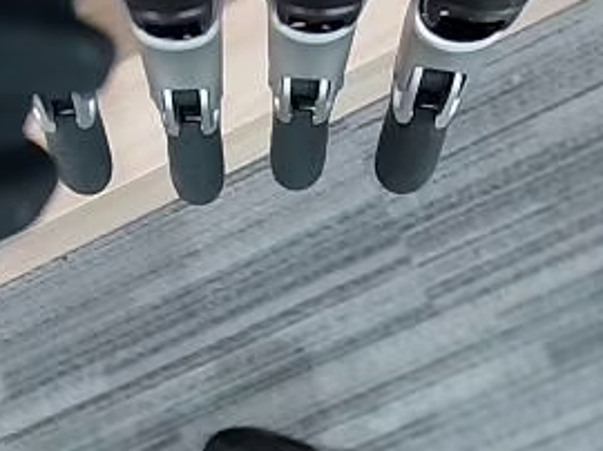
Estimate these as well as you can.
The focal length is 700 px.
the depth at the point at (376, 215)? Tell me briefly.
Measured from the camera, the point at (376, 215) is 682 mm away.
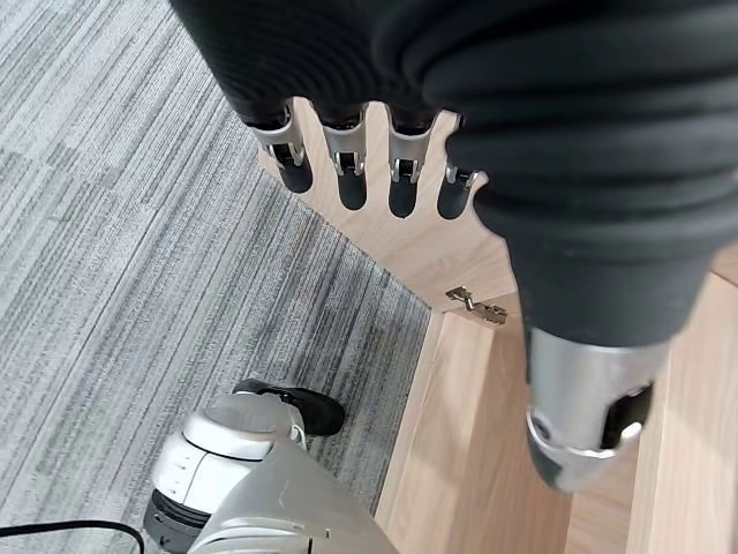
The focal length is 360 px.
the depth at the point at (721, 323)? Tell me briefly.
Measured from the camera, the point at (721, 323) is 312 mm away.
